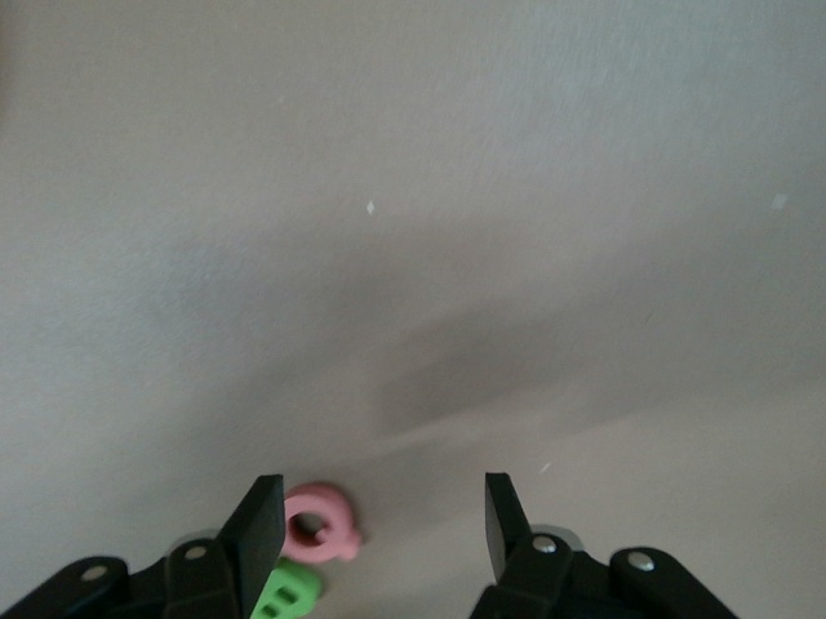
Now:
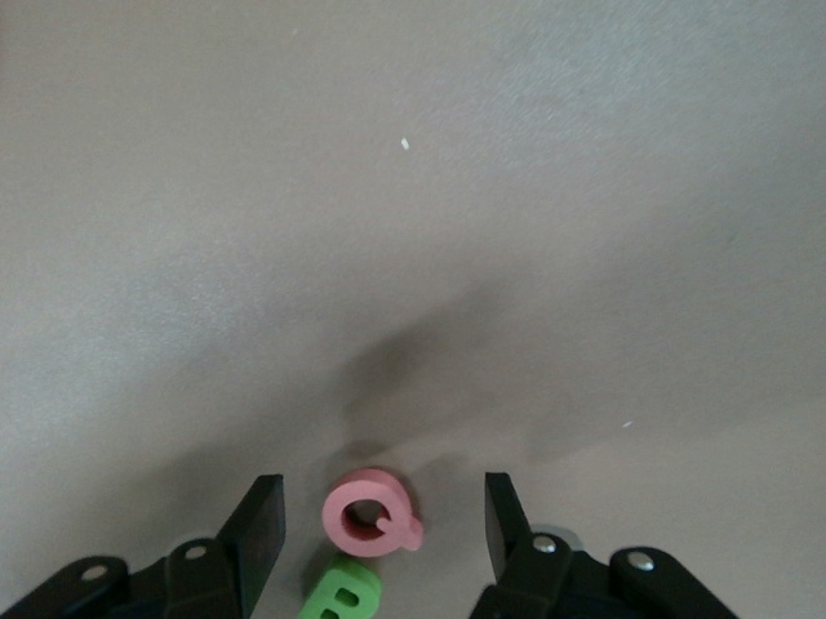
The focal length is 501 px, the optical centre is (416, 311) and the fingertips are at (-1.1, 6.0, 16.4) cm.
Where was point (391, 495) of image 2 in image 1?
[333, 509]
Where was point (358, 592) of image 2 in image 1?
[296, 592]
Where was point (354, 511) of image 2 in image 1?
[299, 521]
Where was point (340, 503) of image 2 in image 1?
[288, 513]
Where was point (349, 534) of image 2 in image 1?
[293, 540]
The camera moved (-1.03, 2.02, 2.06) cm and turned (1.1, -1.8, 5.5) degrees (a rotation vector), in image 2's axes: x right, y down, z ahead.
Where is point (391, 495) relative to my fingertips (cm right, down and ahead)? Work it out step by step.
Same point in image 1: (333, 509)
Lens distortion: small
Without the rotation = (333, 509) rotated by (-1.1, 1.8, -5.5) degrees = (368, 526)
Parallax in y = 526 - 495 = 31 px
Pixels from centre = 526 - 311 = 215 px
Depth = (focal length * move down - pixels from centre * move ahead) / parallax = (501 * 2.02 - 215 * 2.06) / 31 = (1012.02 - 442.9) / 31 = 569.12 / 31 = 18.4 cm
Right of the camera = (x - centre x) * depth / focal length = (391 - 416) * 18.4 / 501 = -0.9 cm
Down from the camera = (y - centre y) * depth / focal length = (495 - 311) * 18.4 / 501 = 6.8 cm
Offset = (right, down, depth) - fingertips = (-0.9, 6.8, 18.4) - (-1.1, 6.0, 16.4) = (0.2, 0.8, 2.0) cm
Is that point where the fingertips would close? no
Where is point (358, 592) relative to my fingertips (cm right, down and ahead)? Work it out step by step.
Same point in image 1: (296, 592)
Lens distortion: small
Without the rotation = (296, 592) rotated by (-1.1, 1.8, -5.5) degrees = (339, 613)
Parallax in y = 613 - 592 = 21 px
Pixels from centre = 613 - 311 = 302 px
Depth = (focal length * move down - pixels from centre * move ahead) / parallax = (501 * 2.02 - 302 * 2.06) / 21 = (1012.02 - 622.12) / 21 = 389.9 / 21 = 18.6 cm
Right of the camera = (x - centre x) * depth / focal length = (358 - 416) * 18.6 / 501 = -2.2 cm
Down from the camera = (y - centre y) * depth / focal length = (592 - 311) * 18.6 / 501 = 10.4 cm
Offset = (right, down, depth) - fingertips = (-2.2, 10.4, 18.6) - (-1.1, 6.0, 16.4) = (-1.1, 4.4, 2.2) cm
Is that point where the fingertips would close? no
